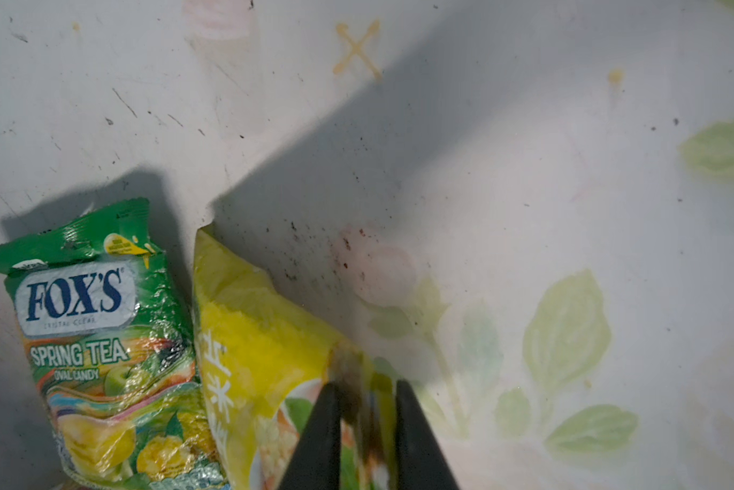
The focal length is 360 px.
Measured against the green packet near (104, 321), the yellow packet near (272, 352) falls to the right in the image.
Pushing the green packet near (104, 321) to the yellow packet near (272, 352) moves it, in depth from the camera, closer
